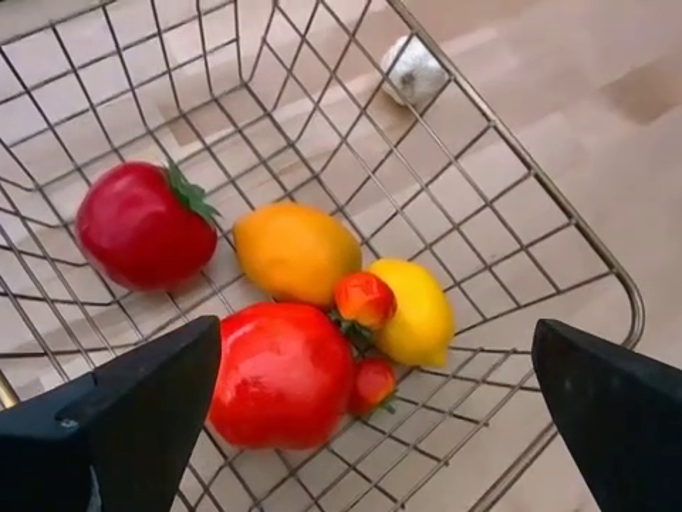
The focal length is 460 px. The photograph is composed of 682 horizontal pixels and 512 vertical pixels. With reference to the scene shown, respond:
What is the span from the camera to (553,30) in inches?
16.65

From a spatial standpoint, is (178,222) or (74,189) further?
(74,189)

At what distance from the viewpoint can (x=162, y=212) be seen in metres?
0.224

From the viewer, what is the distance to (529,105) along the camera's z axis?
1.279 ft

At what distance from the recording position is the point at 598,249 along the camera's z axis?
0.196 m

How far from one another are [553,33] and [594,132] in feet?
0.332

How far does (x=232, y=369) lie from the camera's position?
214 millimetres

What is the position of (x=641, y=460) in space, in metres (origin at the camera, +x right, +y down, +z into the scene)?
(0.049, 0.033, 0.076)

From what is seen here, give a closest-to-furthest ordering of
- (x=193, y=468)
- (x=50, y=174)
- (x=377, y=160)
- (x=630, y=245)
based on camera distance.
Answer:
(x=193, y=468), (x=50, y=174), (x=377, y=160), (x=630, y=245)

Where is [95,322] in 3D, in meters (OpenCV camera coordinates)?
(-0.143, 0.038, 0.260)

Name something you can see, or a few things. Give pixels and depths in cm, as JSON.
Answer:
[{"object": "yellow lemon", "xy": [417, 312], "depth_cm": 25.7}]

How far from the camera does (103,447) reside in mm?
64

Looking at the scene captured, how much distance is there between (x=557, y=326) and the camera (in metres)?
0.102

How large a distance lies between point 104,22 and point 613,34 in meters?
0.441

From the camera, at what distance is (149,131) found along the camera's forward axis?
0.299 meters

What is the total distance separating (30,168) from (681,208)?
1.632 ft

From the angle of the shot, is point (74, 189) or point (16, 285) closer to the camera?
point (16, 285)

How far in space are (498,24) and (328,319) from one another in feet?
1.046
